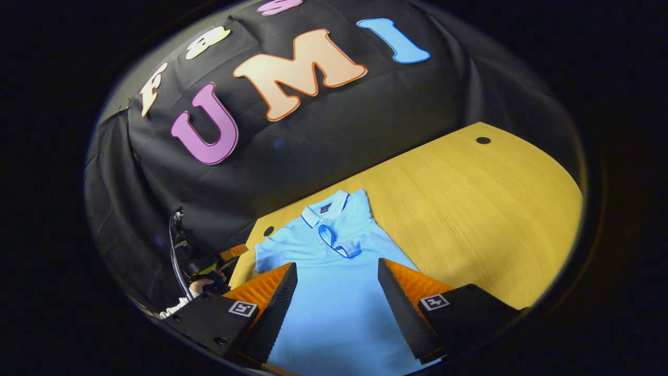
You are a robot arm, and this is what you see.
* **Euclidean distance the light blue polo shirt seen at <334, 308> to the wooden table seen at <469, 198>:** 14.7 in
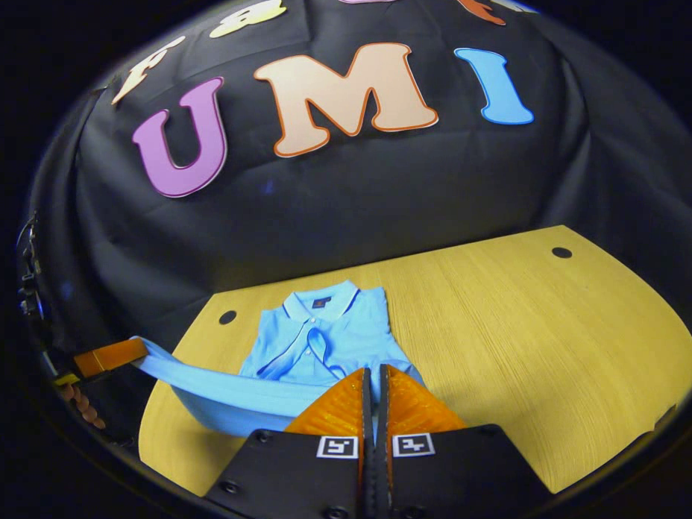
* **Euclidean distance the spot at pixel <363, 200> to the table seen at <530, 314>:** 16.7 in
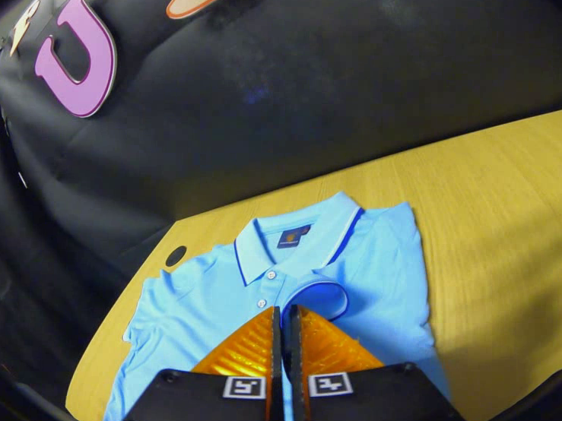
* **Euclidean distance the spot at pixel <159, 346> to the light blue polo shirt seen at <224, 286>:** 5.1 in
